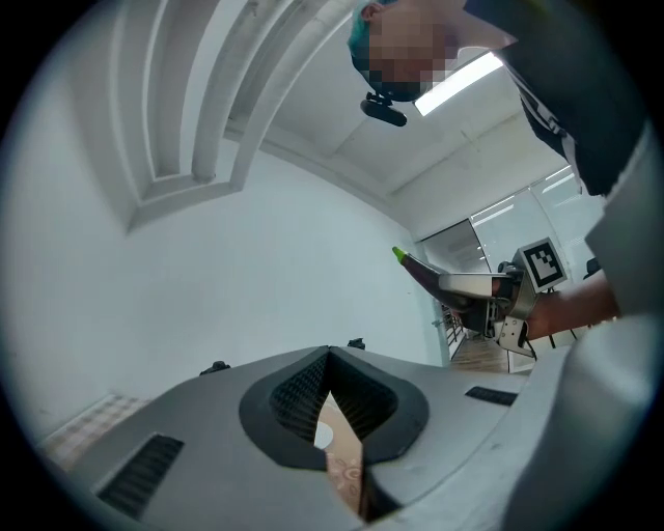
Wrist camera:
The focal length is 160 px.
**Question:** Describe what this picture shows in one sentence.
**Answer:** A fisheye view from a gripper in a white room shows its dark ridged jaws in front and, on the right, a person with a blurred face holding a second gripper with an eggplant in it.

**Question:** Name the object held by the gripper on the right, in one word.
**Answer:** Eggplant

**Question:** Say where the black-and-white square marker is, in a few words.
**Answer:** On the gripper at the right

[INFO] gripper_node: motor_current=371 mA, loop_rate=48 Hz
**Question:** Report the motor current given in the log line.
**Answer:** The motor current is 371 mA.

**Question:** depth of point (311, 300)
Use millimetres. Just the number.
**Answer:** 927

**Question:** Camera-wise, point (427, 284) or point (372, 328), which is closer?
**Answer:** point (427, 284)

**Question:** Which object lies further away from the lens, the eggplant at (421, 272) or point (252, 346)?
**Answer:** point (252, 346)

